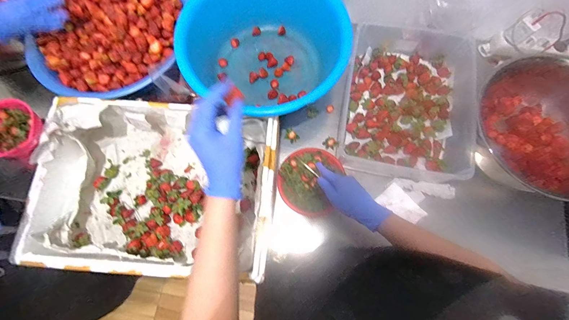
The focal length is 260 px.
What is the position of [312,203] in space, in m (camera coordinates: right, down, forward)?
(0.063, 0.098, 0.583)

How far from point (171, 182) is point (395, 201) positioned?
21.52 inches

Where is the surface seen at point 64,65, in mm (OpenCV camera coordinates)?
(-529, -226, 624)

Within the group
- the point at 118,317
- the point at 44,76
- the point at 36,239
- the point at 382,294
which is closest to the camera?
the point at 382,294

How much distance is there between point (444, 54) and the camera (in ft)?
2.16

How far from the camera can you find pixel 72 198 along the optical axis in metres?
0.58

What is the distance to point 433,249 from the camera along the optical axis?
423 mm

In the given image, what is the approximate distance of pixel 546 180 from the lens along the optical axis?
622mm

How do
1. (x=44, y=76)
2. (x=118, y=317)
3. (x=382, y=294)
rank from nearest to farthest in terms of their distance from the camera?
(x=382, y=294), (x=44, y=76), (x=118, y=317)

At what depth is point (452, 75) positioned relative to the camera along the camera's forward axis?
67.2 centimetres

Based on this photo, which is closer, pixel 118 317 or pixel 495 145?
pixel 495 145

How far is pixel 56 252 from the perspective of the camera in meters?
0.52

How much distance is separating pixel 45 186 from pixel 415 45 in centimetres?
92.6

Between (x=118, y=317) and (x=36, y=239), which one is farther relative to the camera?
(x=118, y=317)

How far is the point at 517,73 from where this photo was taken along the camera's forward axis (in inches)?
25.56

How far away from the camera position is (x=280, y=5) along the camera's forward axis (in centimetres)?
70.3

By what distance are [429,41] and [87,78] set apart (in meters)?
0.83

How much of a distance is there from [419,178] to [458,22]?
0.36 meters

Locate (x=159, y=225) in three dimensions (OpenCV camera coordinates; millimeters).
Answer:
(-284, 149, 592)

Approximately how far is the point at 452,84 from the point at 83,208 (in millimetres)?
961

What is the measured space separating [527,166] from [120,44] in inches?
39.88

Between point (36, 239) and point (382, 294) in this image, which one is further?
point (36, 239)

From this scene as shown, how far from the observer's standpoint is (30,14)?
0.55 m
